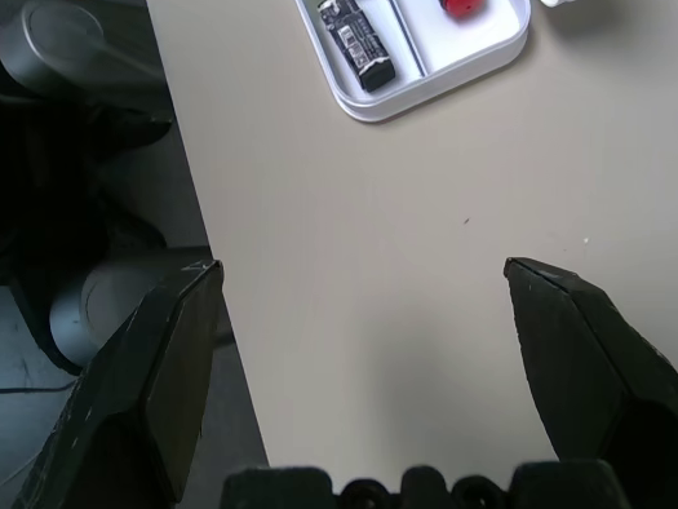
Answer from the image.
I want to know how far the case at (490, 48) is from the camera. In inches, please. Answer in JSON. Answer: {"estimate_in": 7.8}
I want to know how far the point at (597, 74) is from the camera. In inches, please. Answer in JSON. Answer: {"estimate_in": 7.9}
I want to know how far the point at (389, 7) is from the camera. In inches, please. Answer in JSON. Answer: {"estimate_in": 8.7}
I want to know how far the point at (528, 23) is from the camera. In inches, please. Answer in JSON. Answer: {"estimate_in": 7.8}
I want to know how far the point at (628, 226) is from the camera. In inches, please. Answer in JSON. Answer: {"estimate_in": 7.5}
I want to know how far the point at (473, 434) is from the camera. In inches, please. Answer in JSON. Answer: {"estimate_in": 7.7}
